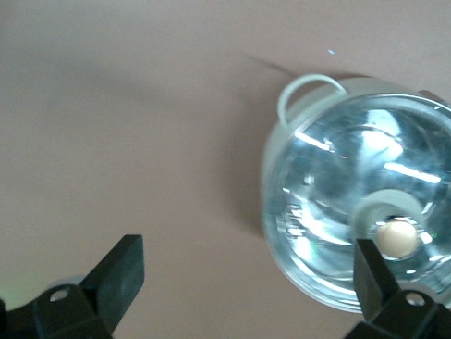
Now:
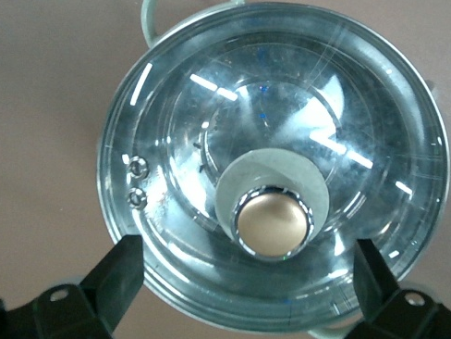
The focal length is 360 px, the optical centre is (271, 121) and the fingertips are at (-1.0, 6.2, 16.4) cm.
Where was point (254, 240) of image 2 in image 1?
[389, 250]
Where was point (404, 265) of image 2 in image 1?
out of view
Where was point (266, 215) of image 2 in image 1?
[394, 234]
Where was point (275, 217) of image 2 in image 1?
[399, 234]
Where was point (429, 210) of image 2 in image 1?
out of view
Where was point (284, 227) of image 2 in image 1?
[405, 239]
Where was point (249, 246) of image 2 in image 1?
[387, 254]
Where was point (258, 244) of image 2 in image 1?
[392, 251]
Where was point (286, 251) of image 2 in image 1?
[409, 253]
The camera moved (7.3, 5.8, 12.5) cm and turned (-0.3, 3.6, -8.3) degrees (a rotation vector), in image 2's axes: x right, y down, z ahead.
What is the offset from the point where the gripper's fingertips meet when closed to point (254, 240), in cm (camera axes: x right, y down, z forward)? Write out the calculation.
In image 1: (389, 250)
Lens distortion: small
With the camera's turn undone = (389, 250) rotated by (0.3, -3.6, 8.3) degrees = (345, 260)
Shift in x = 345 − 254 = 91 px
Pixels from centre = 345 − 271 = 74 px
Depth = (focal length × move right − pixels from centre × move ahead) ÷ shift = (360 × 7.3 − 74 × 12.5) ÷ 91 = (2628 − 925) ÷ 91 = 1703 ÷ 91 = 18.7 cm
Right of the camera = (x − centre x) × depth ÷ focal length = (254 − 271) × 18.7 ÷ 360 = -0.9 cm
Down from the camera = (y − centre y) × depth ÷ focal length = (240 − 121) × 18.7 ÷ 360 = 6.2 cm
Offset = (right, down, depth) − fingertips = (-0.9, 6.2, 18.7) − (-1.0, 6.2, 16.4) = (0.1, 0.0, 2.3) cm
Is that point where the fingertips would close? no
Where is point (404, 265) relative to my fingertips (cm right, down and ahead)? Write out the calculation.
In image 1: out of view, so can't triangulate
Depth by eye ≈ 25.0 cm
Right of the camera = (x − centre x) × depth ÷ focal length = (404 − 271) × 25.0 ÷ 360 = 9.2 cm
Down from the camera = (y − centre y) × depth ÷ focal length = (265 − 121) × 25.0 ÷ 360 = 10.0 cm
Offset = (right, down, depth) − fingertips = (9.2, 10.0, 25.0) − (-1.0, 6.2, 16.4) = (10.2, 3.8, 8.6) cm
Is that point where the fingertips would close? no
